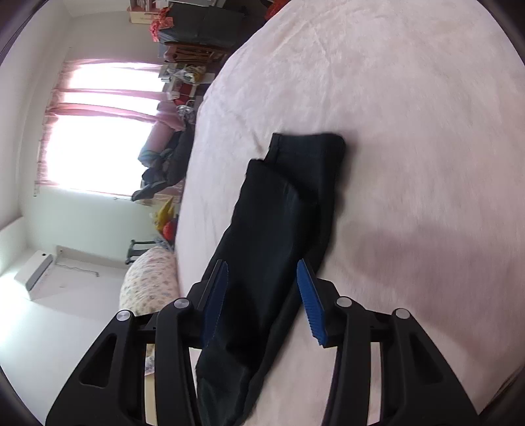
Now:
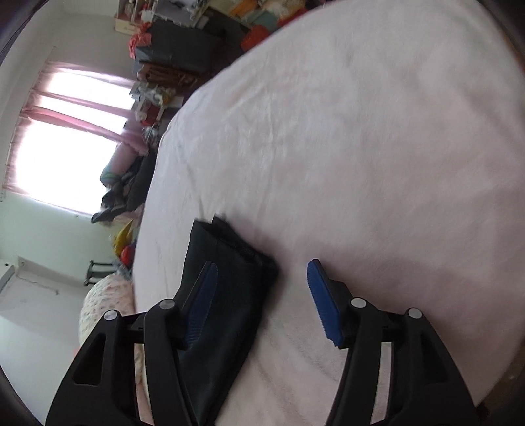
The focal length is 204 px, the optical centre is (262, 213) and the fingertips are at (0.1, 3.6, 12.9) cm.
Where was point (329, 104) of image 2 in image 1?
[371, 13]
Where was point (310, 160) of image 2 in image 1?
[366, 50]
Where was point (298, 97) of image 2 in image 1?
[342, 18]
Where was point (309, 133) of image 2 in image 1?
[359, 34]
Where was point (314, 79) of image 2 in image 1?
[352, 4]
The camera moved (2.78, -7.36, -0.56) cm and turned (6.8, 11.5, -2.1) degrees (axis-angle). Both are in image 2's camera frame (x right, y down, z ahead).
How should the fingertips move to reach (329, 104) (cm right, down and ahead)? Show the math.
Match in image 1: (371, 13)
Lens distortion: too large to triangulate
Depth by eye ≈ 13.8 cm
Right of the camera ≈ 5.3 cm
Down from the camera ≈ -8.7 cm
From the fingertips = (right, down, depth) - fingertips = (5.3, -8.7, 13.8) - (0.1, 3.6, 12.9) = (5.2, -12.3, 0.9) cm
If I closed now, would that point be between the fingertips? no
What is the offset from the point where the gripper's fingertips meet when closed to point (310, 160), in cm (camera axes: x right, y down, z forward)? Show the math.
Match in image 1: (366, 50)
Lens distortion: too large to triangulate
Depth by eye ≈ 14.7 cm
Right of the camera ≈ 3.6 cm
Down from the camera ≈ -4.0 cm
From the fingertips = (right, down, depth) - fingertips = (3.6, -4.0, 14.7) - (0.1, 3.6, 12.9) = (3.5, -7.6, 1.8) cm
If I closed now, would that point be between the fingertips? no
